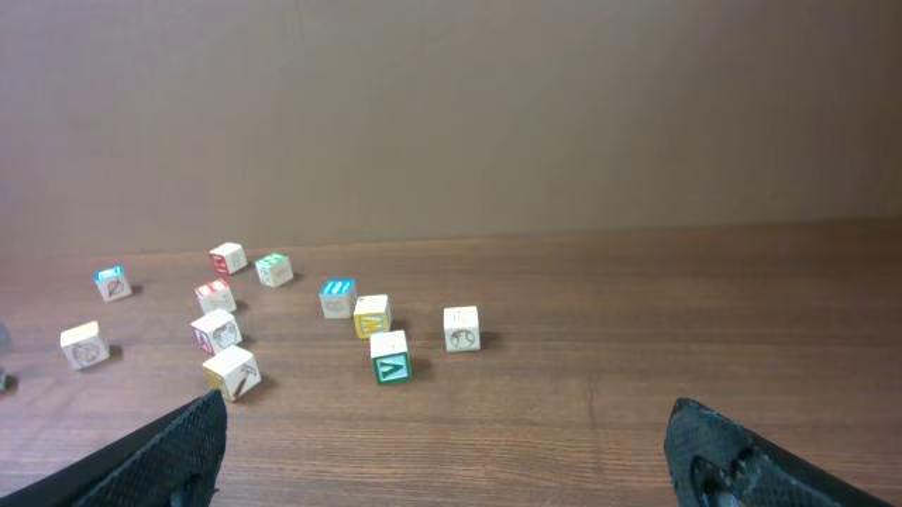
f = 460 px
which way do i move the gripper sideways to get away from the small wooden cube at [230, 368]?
right
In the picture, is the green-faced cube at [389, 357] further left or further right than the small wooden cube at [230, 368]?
right
